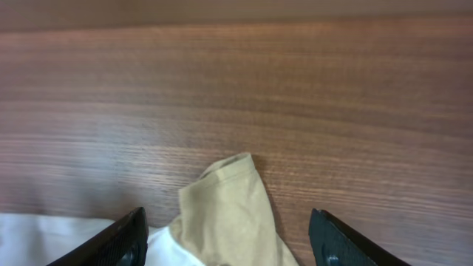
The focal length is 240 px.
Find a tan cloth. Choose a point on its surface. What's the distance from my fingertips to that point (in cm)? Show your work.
Where the fingertips would meet: at (233, 220), depth: about 9.5 cm
Tan cloth: at (222, 227), depth: about 20.1 cm
Ahead = object depth - fingertip depth = 20.1 - 9.5 = 10.6 cm
Right of the fingertips: about -0.9 cm
Down from the fingertips: about 4.6 cm
Distance = sqrt(ahead^2 + right^2 + down^2) = sqrt(10.6^2 + (-0.9)^2 + 4.6^2) = 11.6 cm
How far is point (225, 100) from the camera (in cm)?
23.5
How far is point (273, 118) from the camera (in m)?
0.222
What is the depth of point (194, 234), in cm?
20.5
